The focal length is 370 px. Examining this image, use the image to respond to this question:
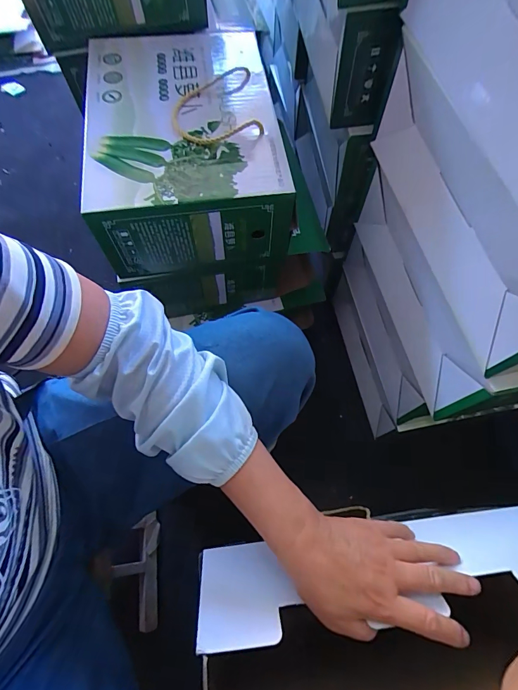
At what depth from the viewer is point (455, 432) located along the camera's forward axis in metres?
0.69

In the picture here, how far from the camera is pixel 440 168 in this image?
38.2 cm

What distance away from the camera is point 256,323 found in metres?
0.36

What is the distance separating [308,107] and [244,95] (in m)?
0.28

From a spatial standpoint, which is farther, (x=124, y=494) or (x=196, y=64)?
(x=196, y=64)

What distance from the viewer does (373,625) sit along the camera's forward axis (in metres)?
0.30

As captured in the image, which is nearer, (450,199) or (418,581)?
(418,581)

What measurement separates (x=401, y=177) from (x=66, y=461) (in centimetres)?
52.0

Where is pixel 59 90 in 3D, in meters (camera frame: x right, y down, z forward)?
(-0.598, -0.761, 1.098)

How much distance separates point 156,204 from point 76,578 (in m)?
0.44

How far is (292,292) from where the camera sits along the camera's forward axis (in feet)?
2.34

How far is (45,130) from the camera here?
1016 millimetres

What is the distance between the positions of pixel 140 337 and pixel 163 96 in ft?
1.31

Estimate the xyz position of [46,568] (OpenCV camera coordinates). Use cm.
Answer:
(-20.4, 21.4, 35.2)

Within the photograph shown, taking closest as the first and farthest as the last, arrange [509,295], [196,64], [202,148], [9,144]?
[509,295] < [202,148] < [196,64] < [9,144]

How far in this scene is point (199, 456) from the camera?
294mm

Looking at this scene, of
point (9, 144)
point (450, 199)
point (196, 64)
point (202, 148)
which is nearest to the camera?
point (450, 199)

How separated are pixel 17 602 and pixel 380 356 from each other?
1.925 feet

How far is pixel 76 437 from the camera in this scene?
0.39 metres

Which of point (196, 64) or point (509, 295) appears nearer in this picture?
point (509, 295)

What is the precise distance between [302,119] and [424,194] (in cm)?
50.8

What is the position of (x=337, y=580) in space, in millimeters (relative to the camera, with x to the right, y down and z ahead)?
(64, 190, 296)

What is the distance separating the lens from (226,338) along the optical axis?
1.152ft
